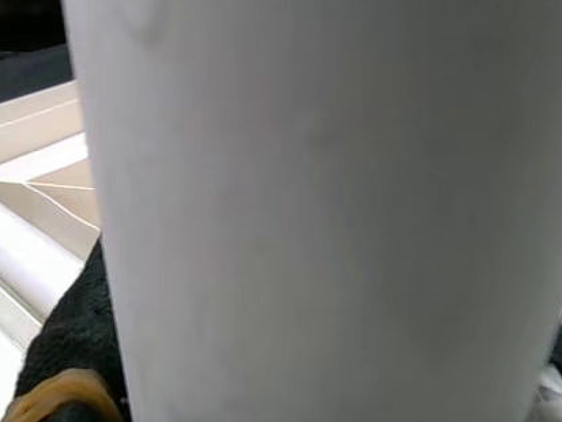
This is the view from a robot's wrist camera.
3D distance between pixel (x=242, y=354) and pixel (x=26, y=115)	0.505 m
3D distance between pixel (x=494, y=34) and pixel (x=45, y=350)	0.063 m
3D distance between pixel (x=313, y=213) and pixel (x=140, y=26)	0.023 m
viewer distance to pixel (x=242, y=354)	0.059 m
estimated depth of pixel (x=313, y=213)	0.051 m
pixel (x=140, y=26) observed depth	0.047 m
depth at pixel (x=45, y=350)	0.070 m
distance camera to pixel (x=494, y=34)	0.045 m
